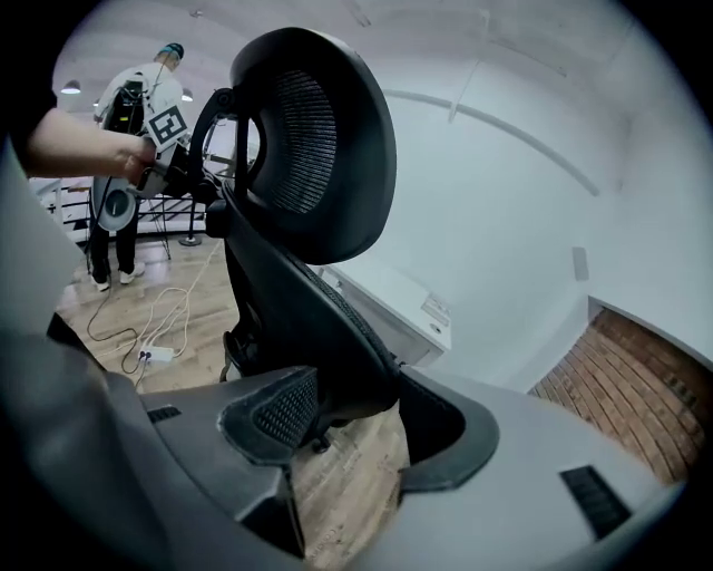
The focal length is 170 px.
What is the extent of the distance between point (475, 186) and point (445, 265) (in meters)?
0.60

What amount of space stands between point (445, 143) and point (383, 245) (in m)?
0.92

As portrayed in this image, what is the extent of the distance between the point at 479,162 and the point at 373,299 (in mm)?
1197

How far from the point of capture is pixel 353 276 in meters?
0.83

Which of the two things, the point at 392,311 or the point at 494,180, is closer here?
the point at 392,311

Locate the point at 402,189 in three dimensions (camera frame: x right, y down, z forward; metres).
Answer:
(0.326, -0.716, 1.158)

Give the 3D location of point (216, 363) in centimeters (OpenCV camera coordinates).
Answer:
(-83.1, 46.3, 74.9)

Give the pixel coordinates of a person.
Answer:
(127, 248)

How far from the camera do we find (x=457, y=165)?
0.94 meters

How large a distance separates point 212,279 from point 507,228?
2386 millimetres

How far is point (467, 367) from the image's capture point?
1.14m

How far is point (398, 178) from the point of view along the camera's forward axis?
3.801 feet

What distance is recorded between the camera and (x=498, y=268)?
3.120 ft

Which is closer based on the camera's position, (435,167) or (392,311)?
(392,311)

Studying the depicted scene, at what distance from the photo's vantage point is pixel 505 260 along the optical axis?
3.021 feet

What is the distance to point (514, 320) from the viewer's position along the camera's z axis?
0.94 meters

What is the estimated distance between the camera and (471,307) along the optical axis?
3.517 ft

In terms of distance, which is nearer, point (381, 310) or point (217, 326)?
point (381, 310)

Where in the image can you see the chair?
(313, 146)
